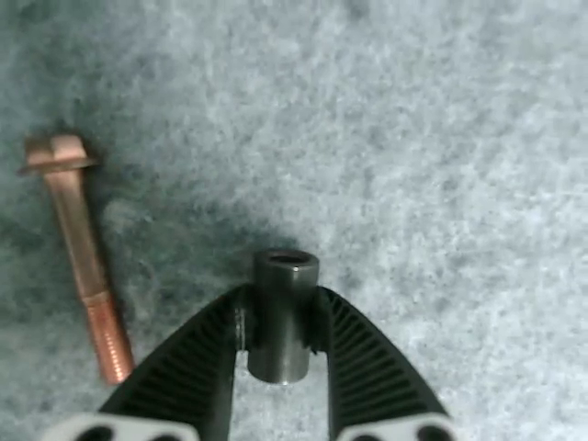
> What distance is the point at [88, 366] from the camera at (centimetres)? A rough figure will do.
13 centimetres
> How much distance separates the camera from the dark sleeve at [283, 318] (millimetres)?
108 millimetres
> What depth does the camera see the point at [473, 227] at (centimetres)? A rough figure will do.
12 centimetres
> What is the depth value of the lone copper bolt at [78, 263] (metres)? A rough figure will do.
0.12 metres
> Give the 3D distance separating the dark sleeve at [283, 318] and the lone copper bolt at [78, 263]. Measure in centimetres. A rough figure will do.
6 centimetres
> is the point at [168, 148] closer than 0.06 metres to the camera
No
